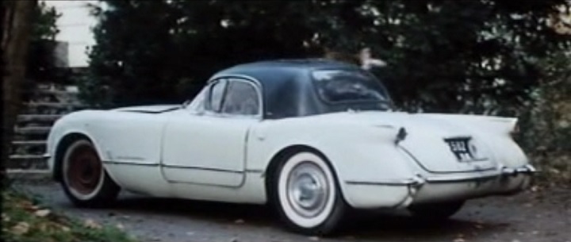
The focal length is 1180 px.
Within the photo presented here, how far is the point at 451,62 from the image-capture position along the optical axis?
1395cm

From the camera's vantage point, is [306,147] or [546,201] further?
[546,201]

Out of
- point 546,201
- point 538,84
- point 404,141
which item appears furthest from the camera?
point 538,84

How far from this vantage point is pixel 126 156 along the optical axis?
11148mm

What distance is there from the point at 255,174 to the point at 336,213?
3.00 ft

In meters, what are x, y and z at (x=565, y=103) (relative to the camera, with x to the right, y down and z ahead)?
(3.23, -0.20, 13.64)

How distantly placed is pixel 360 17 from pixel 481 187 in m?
5.07

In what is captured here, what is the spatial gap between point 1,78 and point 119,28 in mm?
11888

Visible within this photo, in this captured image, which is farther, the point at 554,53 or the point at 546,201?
the point at 554,53

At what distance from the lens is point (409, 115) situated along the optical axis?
405 inches

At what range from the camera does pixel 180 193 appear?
35.4ft

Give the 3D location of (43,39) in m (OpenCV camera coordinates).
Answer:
(-3.85, -1.30, 18.77)

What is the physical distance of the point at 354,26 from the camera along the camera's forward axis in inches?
565

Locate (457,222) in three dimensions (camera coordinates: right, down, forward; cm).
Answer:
(158, 93, 1084)

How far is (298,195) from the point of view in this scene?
989cm

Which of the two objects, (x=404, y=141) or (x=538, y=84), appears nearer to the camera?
(x=404, y=141)

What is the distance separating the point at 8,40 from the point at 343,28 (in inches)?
262

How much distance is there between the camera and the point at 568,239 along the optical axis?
9625mm

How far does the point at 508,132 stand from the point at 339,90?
1539 millimetres

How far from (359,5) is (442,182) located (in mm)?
5423

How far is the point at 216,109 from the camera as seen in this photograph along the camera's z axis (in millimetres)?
10773

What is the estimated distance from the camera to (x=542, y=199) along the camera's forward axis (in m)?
12.1

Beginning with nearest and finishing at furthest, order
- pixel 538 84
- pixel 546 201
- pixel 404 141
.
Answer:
pixel 404 141, pixel 546 201, pixel 538 84
